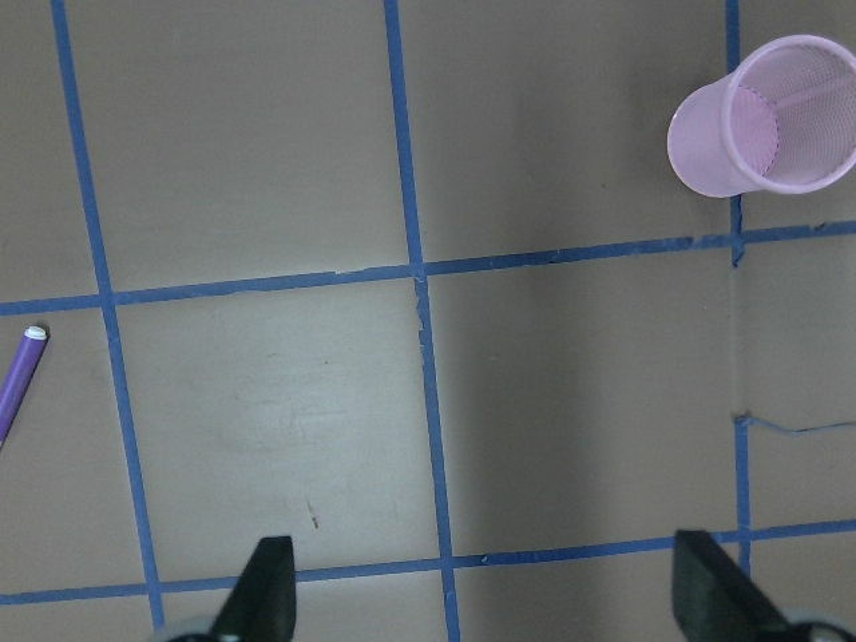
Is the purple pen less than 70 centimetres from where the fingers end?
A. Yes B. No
A
